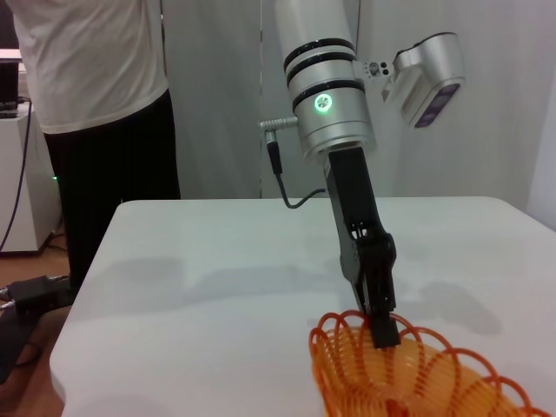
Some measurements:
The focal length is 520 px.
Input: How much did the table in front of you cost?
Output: Can't tell from the photo.
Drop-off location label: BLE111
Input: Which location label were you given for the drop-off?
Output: BLE111
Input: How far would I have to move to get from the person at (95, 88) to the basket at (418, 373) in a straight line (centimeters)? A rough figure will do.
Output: Approx. 95 centimeters
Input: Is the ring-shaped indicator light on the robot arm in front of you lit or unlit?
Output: The ring-shaped indicator light is lit.
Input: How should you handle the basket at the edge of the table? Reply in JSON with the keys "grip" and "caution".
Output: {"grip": "pinch the rim gently", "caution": "avoid snagging or bending the looped edge"}
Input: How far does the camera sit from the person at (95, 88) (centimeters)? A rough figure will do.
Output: Approx. 110 centimeters
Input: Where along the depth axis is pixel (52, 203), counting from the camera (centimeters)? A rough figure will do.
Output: Approx. 206 centimeters
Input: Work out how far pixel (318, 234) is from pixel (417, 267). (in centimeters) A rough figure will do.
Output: Approx. 13 centimeters
